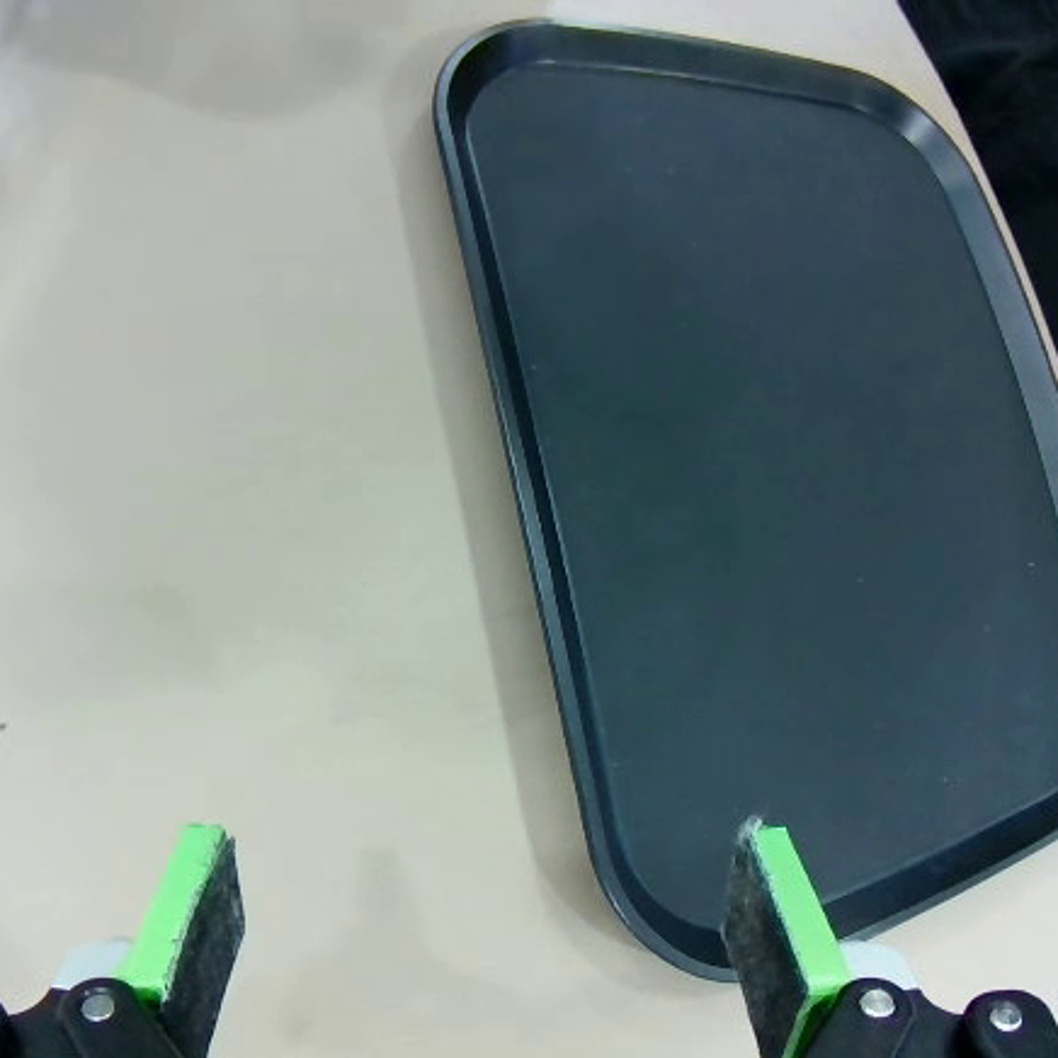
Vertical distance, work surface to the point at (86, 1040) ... 14 centimetres
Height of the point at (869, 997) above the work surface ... 16 centimetres
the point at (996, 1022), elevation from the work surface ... 17 centimetres
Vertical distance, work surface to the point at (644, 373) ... 0 centimetres
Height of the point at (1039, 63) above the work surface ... 3 centimetres
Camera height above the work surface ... 24 centimetres
